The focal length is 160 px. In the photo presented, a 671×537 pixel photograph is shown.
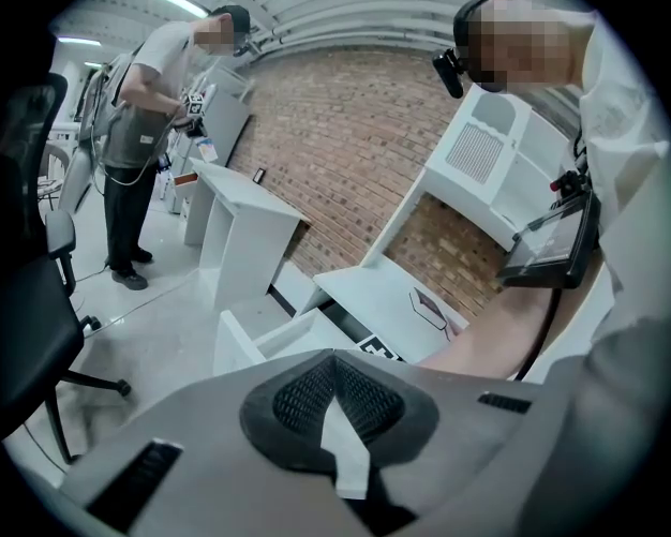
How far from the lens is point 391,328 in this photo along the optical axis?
15.82 inches

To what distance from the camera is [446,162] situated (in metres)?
0.504

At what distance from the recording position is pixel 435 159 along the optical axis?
0.520m

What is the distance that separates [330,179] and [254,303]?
3.608ft

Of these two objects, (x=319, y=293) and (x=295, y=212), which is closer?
(x=319, y=293)

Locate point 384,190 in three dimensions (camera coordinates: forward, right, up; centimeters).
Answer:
(92.7, 30.1, 48.5)

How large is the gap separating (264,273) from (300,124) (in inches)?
51.60

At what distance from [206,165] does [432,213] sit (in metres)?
1.766

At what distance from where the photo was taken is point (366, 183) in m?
0.970

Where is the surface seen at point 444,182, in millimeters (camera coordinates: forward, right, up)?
(564, 457, 361)

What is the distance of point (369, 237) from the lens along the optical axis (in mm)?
1004

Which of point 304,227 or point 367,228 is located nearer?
point 367,228

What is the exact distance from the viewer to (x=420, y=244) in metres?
0.866

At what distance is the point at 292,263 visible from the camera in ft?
4.223

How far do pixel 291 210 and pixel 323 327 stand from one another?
86.8 cm

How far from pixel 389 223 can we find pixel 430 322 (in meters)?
0.449

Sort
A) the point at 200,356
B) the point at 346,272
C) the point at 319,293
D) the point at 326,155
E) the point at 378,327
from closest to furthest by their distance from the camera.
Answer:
the point at 378,327 < the point at 319,293 < the point at 346,272 < the point at 200,356 < the point at 326,155

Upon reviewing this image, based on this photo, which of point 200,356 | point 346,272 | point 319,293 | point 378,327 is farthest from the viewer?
point 200,356

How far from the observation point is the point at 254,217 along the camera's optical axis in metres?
0.783

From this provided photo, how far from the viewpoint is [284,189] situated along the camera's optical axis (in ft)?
4.115

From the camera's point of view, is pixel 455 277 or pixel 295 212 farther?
pixel 295 212

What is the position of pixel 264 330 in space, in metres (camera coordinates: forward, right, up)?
(1.038, -0.498, -0.435)

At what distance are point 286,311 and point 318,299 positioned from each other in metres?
0.909
